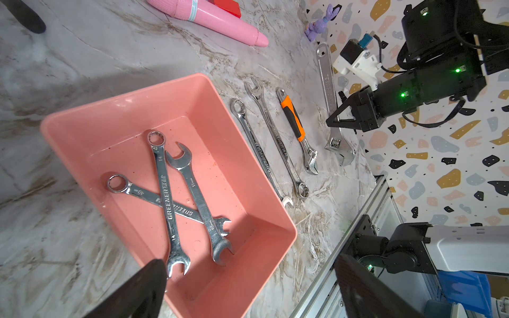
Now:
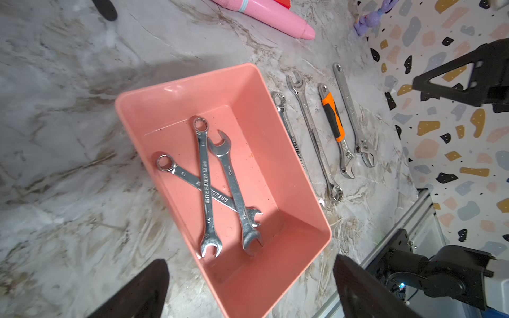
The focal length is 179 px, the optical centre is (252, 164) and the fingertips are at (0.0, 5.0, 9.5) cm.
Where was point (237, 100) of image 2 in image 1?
[193, 110]
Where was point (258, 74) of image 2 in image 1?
[209, 83]
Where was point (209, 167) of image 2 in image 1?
[169, 181]
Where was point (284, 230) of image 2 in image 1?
[255, 234]
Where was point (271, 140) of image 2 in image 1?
[231, 148]
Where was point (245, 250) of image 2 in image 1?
[215, 261]
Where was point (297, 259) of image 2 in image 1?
[267, 260]
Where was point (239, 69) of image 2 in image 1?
[190, 79]
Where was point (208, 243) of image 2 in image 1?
[175, 261]
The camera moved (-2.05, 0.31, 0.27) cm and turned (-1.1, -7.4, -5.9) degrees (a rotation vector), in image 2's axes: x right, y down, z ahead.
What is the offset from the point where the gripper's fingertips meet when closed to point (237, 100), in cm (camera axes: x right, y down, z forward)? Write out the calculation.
Match in image 1: (193, 110)
Lens distortion: small
Corrected for the turn = (193, 110) rotated by (1.1, 7.4, 5.9) degrees = (223, 104)
Parallax in x = 223 - 237 = -14 px
Pixels from centre = 223 - 252 = -29 px
Depth = (focal length * move right - pixels from centre * move ahead) / parallax = (179 * (-2.05) - (-29) * 0.27) / (-14) = (-366.95 - (-7.83)) / (-14) = -359.12 / (-14) = 25.7 cm
Right of the camera ~ -2.1 cm
Down from the camera ~ -8.6 cm
From the fingertips = (right, down, depth) - fingertips = (-2.1, -8.6, 25.7) - (0.0, 5.0, 9.5) = (-2.1, -13.6, 16.2) cm
If I closed now, would that point be between the fingertips? no
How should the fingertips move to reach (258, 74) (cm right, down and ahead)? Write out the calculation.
Match in image 1: (209, 83)
Lens distortion: small
Corrected for the turn = (209, 83) rotated by (1.1, 7.4, 5.9) degrees = (241, 78)
Parallax in x = 241 - 258 = -17 px
Pixels from centre = 241 - 252 = -11 px
Depth = (focal length * move right - pixels from centre * move ahead) / parallax = (179 * (-2.05) - (-11) * 0.27) / (-17) = (-366.95 - (-2.97)) / (-17) = -363.98 / (-17) = 21.4 cm
Right of the camera ~ 0.8 cm
Down from the camera ~ -10.1 cm
From the fingertips = (right, down, depth) - fingertips = (0.8, -10.1, 21.4) - (0.0, 5.0, 9.5) = (0.8, -15.1, 11.9) cm
If I closed now, would that point be between the fingertips? no
